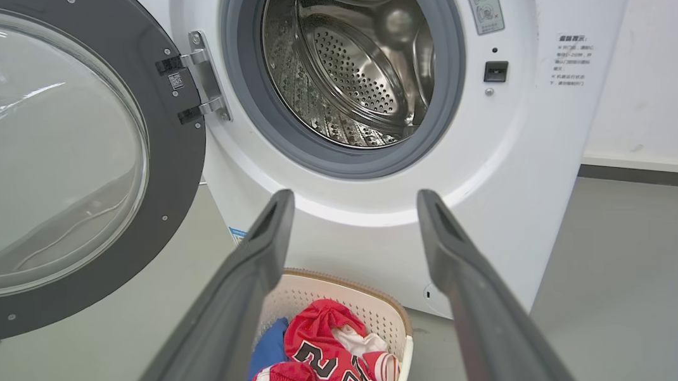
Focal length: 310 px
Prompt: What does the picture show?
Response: A gripper is in front of a white front-loading machine with its round door open and a basket of clothes on the floor below.

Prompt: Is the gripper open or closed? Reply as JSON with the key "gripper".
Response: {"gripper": "open"}

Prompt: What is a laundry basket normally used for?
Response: It is used for holding and carrying clothes.

Prompt: Can you tell me whether point (617, 118) or point (5, 369) is closer to the camera?
Response: Depth-wise, of point (617, 118) and point (5, 369), the nearer is point (5, 369).

